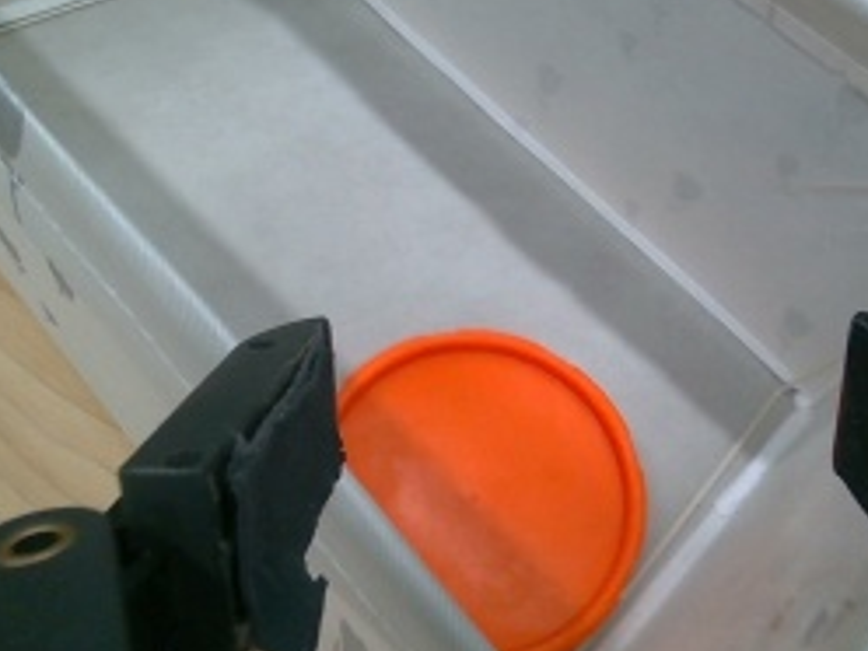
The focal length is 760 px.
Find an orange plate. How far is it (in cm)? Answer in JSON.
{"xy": [484, 432], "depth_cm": 36.0}
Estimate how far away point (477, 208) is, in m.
0.434
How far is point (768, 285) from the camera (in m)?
0.405
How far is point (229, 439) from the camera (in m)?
0.069
